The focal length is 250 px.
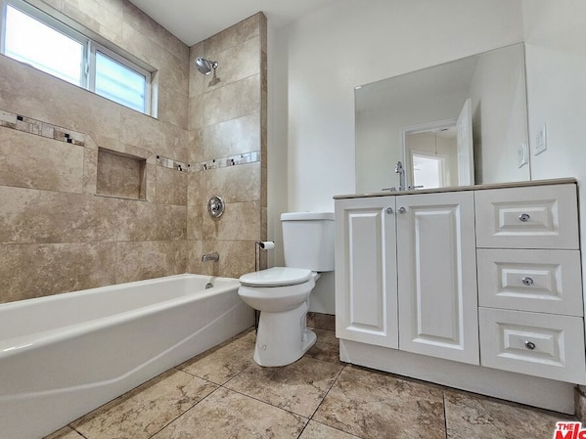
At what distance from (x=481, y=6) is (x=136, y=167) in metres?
2.47

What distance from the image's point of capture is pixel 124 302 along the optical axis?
1.67 meters

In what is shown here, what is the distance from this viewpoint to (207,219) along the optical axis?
2165 millimetres

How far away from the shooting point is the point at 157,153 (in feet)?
6.68

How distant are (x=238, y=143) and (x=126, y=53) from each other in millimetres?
1007

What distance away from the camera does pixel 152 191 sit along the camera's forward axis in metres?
1.99

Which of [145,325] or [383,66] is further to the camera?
[383,66]

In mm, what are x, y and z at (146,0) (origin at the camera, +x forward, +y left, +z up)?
(1876, 1063, 1584)

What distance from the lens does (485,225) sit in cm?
103

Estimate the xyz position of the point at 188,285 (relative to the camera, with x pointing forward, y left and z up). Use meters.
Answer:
(2.04, 0.85, -0.53)

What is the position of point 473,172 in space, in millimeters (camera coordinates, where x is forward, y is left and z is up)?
(1445, -1015, 263)

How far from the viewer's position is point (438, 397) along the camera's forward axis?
1.04m

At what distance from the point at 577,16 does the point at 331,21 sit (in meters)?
1.46

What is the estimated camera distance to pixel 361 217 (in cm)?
127

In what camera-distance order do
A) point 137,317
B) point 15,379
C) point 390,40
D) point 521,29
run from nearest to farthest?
point 15,379, point 137,317, point 521,29, point 390,40

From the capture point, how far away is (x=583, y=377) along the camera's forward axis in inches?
34.1

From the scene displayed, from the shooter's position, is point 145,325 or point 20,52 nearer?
point 145,325

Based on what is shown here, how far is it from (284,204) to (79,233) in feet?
4.44

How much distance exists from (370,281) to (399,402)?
1.62ft

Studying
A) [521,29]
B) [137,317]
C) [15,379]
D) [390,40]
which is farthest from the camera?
[390,40]

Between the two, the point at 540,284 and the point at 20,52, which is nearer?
the point at 540,284

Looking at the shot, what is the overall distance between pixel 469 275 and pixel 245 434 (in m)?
1.04

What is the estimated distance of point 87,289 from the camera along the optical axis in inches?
62.0
